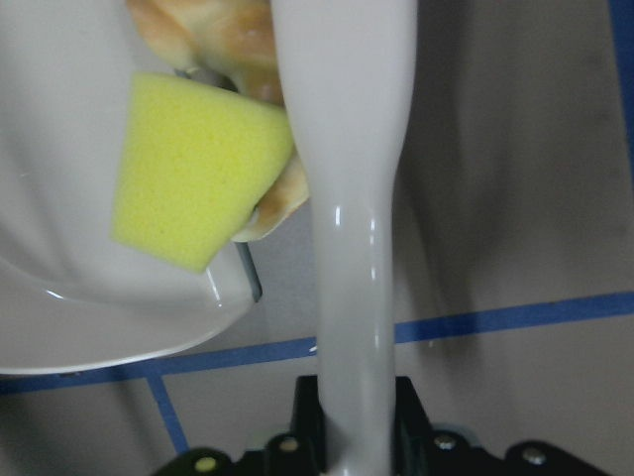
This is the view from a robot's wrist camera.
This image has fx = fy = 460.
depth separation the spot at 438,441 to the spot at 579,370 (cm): 7.9
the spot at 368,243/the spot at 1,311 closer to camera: spot at 368,243
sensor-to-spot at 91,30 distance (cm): 19.6
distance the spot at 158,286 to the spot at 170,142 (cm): 10.9
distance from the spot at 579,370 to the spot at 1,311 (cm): 27.5
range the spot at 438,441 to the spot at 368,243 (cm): 5.2
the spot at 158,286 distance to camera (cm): 22.8
